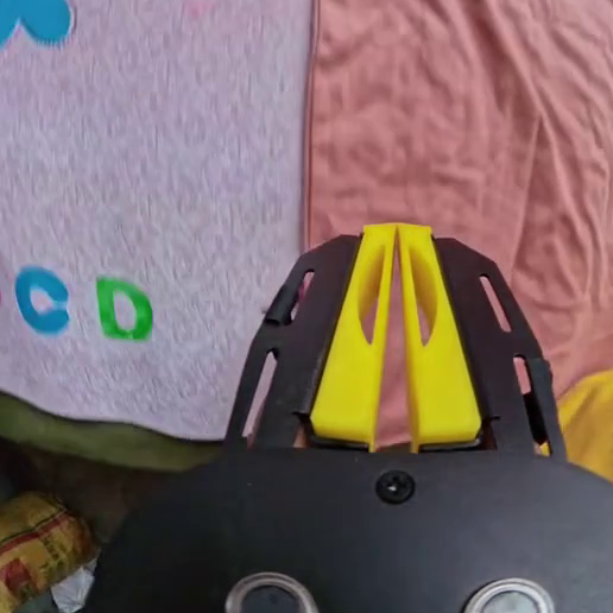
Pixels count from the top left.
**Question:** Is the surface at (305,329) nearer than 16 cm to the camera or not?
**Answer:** yes

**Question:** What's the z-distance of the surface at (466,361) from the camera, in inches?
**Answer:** 2.9 in

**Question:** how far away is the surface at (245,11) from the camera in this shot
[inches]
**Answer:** 6.9 in

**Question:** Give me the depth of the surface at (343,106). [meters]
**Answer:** 0.207 m

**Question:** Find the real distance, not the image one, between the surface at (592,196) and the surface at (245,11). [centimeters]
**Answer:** 36.9 cm

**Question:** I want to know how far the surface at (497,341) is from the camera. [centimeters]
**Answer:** 7.4 cm

